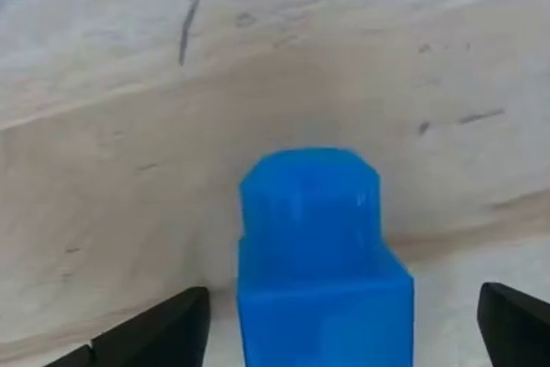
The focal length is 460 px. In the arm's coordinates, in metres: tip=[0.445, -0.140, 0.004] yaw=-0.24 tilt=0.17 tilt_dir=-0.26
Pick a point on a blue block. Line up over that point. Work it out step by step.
Blue block: at (324, 314)
Where the gripper would land: (341, 299)
Offset right in the picture ≈ -0.009 m
Offset up in the picture ≈ 0.011 m (measured parallel to the ground, though from here the point appears below the landing spot)
Picture right, in the arm's axes = (cos(yaw), sin(yaw)) = (cos(-0.24), sin(-0.24)) = (0.971, -0.238)
Picture up, in the arm's axes = (-sin(yaw), cos(yaw)) = (0.238, 0.971)
Move = offset right × picture right + offset up × picture up = -0.009 × (0.971, -0.238) + 0.011 × (0.238, 0.971) = (-0.006, 0.013) m
Target = tip + move = (0.445, -0.140) + (-0.006, 0.013) = (0.439, -0.127) m
Distance to move = √((-0.006)² + 0.013²) = 0.014 m
Lined up to begin with (within 0.02 m)? 0.014 < 0.02, so yes
